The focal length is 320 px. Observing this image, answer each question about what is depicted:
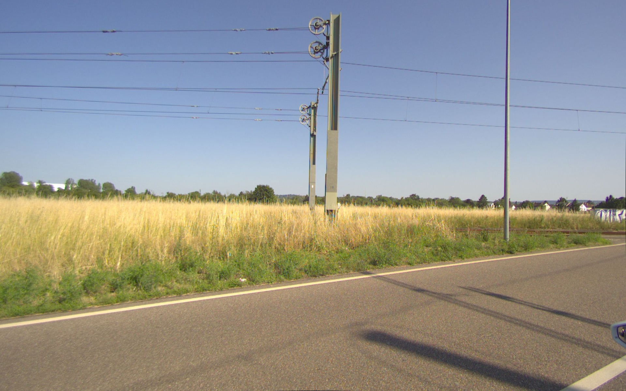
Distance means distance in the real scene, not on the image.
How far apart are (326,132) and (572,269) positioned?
7.20 meters

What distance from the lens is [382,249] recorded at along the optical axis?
8182 millimetres

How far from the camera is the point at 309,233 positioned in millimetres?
8061

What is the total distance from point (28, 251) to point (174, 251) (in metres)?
2.42

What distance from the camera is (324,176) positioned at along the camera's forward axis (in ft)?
34.4

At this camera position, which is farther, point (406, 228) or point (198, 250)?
point (406, 228)

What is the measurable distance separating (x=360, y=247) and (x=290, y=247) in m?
1.88

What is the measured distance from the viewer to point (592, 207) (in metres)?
22.9

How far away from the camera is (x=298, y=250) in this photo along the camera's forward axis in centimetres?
755

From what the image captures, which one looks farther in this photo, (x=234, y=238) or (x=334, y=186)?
(x=334, y=186)

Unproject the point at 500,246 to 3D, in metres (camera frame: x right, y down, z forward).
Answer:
(5.42, 1.38, 9.38)

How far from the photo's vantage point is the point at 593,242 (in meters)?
11.4

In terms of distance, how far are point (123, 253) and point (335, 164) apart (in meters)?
6.42

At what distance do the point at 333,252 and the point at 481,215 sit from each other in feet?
51.1

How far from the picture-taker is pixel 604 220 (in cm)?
2071

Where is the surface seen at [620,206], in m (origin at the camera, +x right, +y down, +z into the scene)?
(22.08, 0.61, 23.25)

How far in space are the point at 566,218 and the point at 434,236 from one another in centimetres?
1634

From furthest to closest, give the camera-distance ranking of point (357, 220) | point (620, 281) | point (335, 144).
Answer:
point (335, 144) → point (357, 220) → point (620, 281)

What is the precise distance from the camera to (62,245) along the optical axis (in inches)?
244

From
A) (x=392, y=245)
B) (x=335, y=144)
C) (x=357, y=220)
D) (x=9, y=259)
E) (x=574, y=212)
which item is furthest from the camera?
(x=574, y=212)

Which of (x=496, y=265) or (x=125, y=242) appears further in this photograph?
(x=496, y=265)

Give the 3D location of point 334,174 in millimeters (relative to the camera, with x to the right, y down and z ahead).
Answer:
(621, -735, 10428)

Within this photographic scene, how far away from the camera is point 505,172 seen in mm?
10445
